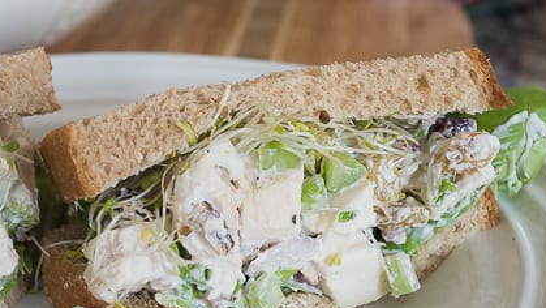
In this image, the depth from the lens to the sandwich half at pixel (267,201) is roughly 41.8 cm.
